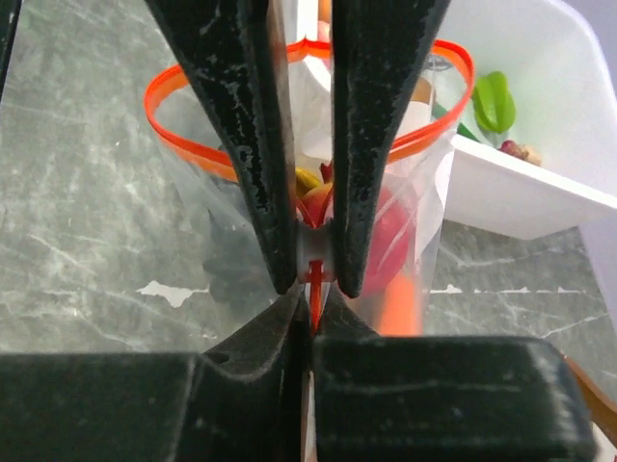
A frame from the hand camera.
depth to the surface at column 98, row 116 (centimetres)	35
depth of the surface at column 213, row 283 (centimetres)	34
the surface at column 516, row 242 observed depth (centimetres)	53
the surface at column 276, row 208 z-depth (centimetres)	8
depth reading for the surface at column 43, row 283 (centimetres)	29
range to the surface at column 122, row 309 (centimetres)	31
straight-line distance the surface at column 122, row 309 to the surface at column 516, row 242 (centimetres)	46
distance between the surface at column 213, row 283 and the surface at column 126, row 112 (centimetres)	17
